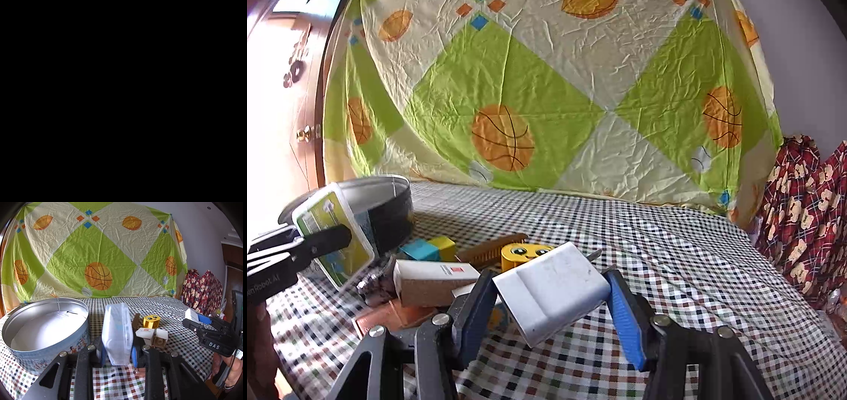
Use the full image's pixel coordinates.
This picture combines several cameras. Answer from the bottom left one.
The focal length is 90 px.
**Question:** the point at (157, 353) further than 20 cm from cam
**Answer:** No.

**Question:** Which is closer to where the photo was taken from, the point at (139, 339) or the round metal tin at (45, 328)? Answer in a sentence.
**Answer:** In the comparison between the point at (139, 339) and the round metal tin at (45, 328), the closer to the camera is the point at (139, 339).

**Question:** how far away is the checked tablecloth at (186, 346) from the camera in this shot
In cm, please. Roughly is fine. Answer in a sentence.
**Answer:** From the viewpoint of this photo, the checked tablecloth at (186, 346) is 19 cm away.

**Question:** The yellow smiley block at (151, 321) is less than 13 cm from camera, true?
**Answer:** No.

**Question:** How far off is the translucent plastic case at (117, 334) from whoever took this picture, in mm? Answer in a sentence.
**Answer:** In this image, the depth of the translucent plastic case at (117, 334) is roughly 75 mm.

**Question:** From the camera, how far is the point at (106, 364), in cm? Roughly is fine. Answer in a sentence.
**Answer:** The camera is separated from the point at (106, 364) by 15 cm.

